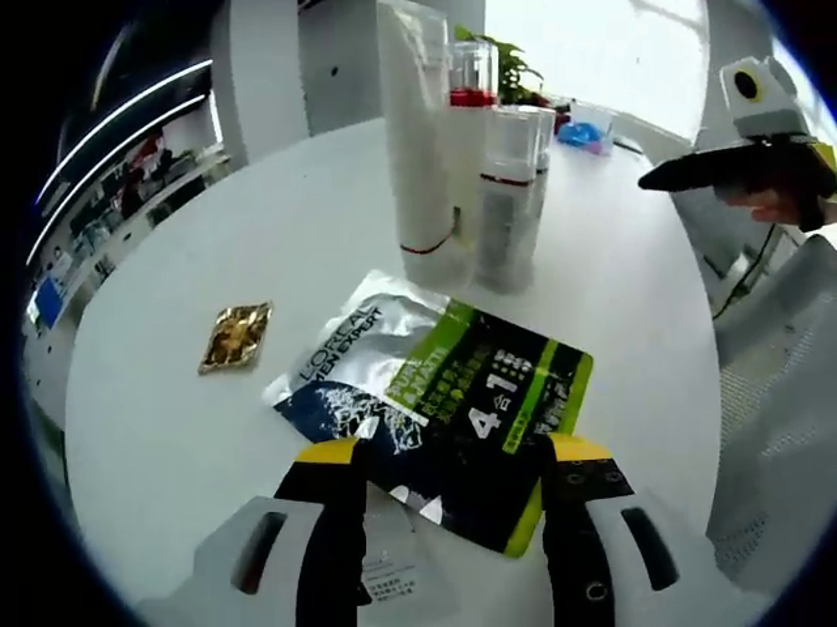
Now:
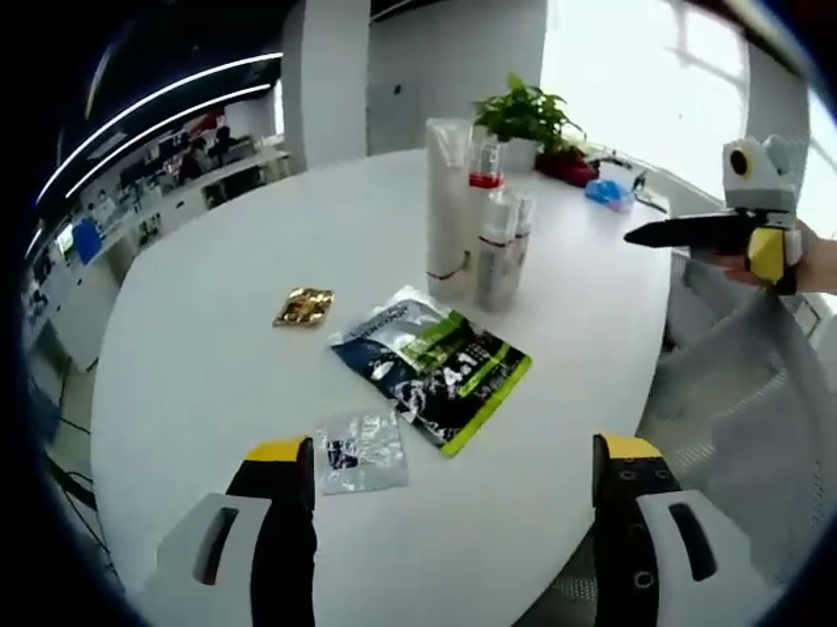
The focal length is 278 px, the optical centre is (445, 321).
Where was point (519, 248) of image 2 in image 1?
[540, 191]
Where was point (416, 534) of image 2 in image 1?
out of view
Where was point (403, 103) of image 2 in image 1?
[341, 86]
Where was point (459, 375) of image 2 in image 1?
[495, 416]
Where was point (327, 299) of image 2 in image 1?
[262, 318]
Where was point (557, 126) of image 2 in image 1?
[515, 73]
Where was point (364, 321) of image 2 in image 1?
[316, 349]
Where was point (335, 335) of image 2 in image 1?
[279, 381]
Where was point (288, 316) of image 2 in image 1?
[215, 356]
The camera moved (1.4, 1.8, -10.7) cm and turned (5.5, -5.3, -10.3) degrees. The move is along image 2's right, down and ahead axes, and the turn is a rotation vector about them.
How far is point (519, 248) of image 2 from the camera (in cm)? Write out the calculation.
In image 1: (540, 191)
Lens distortion: too large to triangulate
Estimated depth ≈ 26.1 cm
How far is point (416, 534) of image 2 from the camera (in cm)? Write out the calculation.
In image 1: out of view, so can't triangulate
Estimated depth ≈ 13.7 cm
